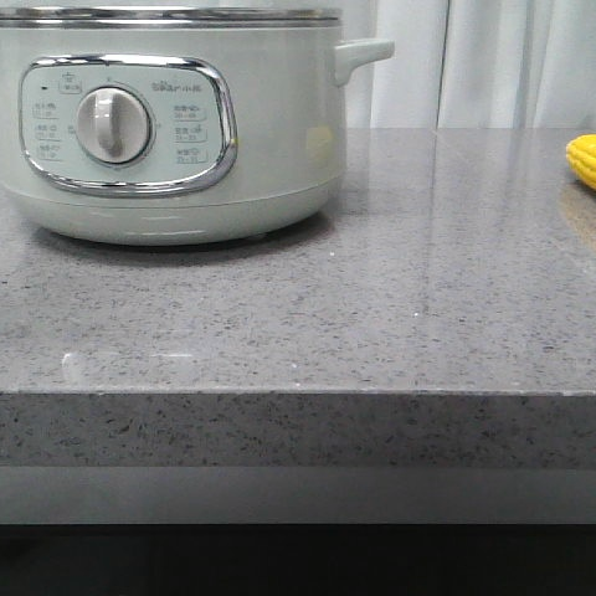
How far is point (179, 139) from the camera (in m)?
0.331
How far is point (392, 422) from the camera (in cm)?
25.5
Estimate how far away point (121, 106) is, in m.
0.321
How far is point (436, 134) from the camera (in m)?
0.833
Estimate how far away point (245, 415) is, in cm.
25.5
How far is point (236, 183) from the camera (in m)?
0.356
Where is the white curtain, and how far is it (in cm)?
(451, 65), 80.1 cm
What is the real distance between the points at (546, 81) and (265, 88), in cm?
59.7
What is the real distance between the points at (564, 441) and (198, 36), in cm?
26.8
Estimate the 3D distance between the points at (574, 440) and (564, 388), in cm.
2.5
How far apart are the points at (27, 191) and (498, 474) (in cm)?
31.2
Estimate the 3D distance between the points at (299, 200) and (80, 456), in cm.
20.3
